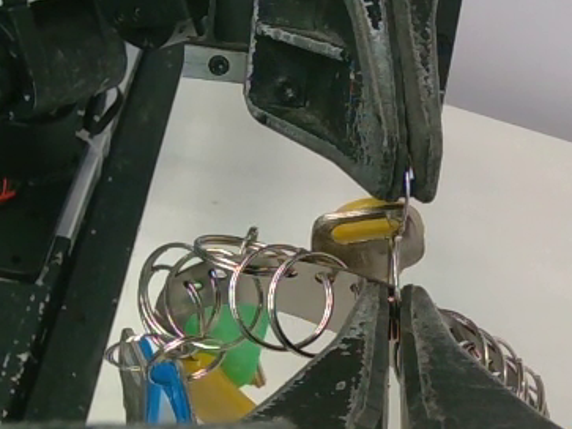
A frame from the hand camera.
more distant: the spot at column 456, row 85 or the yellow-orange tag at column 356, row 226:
The spot at column 456, row 85
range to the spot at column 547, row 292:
58.3cm
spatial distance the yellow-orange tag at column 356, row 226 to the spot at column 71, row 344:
33.3cm
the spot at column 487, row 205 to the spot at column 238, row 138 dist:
24.6cm
